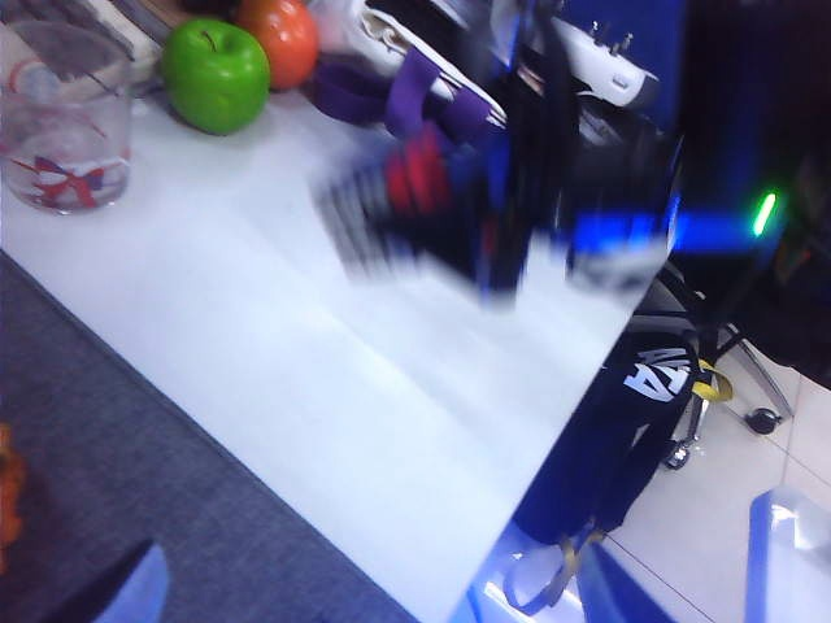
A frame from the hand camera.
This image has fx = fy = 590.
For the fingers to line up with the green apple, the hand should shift 0.15m to the left.
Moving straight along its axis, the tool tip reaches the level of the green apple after 0.40m.
